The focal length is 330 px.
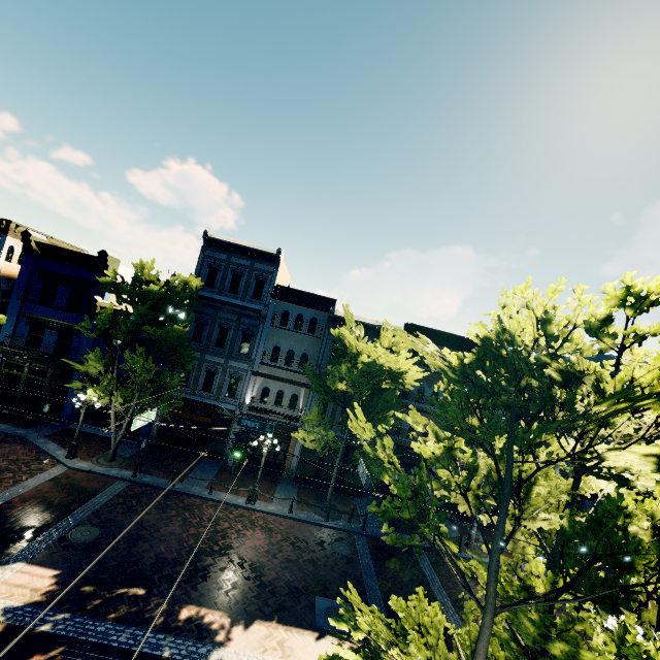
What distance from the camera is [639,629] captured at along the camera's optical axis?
9359 mm

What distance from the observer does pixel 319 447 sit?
1628cm

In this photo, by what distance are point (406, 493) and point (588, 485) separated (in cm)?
380

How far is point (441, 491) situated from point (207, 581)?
9959 millimetres

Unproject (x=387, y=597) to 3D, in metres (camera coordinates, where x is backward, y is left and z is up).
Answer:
(-13.19, -2.29, -10.69)

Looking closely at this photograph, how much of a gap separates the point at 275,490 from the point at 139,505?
23.8ft

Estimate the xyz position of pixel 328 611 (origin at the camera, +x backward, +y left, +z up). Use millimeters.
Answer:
(-11789, 55, -10039)

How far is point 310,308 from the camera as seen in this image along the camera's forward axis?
22.5 meters

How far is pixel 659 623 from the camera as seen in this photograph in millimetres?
8750

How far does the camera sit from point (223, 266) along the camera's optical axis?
22.2 metres

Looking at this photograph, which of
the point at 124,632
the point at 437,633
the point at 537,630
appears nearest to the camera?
the point at 537,630

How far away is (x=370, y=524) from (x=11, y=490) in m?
16.8

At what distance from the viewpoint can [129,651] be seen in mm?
8789

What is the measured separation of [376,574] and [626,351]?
558 inches

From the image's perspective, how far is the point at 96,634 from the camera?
9000 millimetres

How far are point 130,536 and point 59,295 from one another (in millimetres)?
16594

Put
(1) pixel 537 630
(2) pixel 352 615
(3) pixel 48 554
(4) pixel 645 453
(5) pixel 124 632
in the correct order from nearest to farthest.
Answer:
(1) pixel 537 630, (4) pixel 645 453, (2) pixel 352 615, (5) pixel 124 632, (3) pixel 48 554

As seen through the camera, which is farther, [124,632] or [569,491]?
[124,632]

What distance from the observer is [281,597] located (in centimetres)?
1187

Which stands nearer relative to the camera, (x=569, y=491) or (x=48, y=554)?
(x=569, y=491)

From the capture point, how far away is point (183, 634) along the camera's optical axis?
9.61 m

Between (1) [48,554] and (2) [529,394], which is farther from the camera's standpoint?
(1) [48,554]

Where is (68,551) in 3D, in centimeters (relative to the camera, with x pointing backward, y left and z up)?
(-1156, 916, -775)
